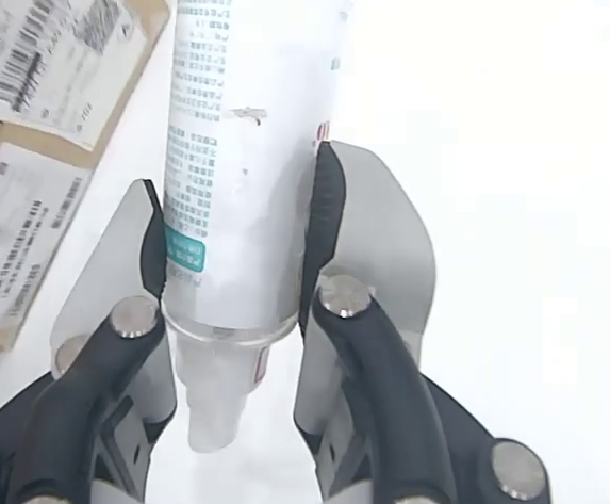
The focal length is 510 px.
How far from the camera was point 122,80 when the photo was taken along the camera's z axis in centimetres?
27.7

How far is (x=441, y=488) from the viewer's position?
0.069 meters

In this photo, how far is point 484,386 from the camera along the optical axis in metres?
0.309

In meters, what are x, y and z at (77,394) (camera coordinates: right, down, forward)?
(-0.034, 0.022, 0.078)

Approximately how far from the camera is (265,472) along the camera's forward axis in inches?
12.47

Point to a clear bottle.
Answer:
[250,101]

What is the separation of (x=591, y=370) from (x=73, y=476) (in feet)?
0.998

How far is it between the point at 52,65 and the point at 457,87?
220 millimetres

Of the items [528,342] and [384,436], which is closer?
[384,436]

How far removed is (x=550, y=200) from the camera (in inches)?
11.85

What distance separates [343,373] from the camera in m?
0.089

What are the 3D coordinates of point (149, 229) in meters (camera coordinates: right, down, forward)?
(-0.034, -0.003, 0.113)

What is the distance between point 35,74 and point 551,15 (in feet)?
0.930

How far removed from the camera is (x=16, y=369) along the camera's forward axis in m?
0.318

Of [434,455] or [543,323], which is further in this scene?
[543,323]

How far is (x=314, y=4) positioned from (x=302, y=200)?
0.042 m

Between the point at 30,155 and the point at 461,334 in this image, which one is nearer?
the point at 30,155

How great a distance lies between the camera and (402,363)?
0.083 meters
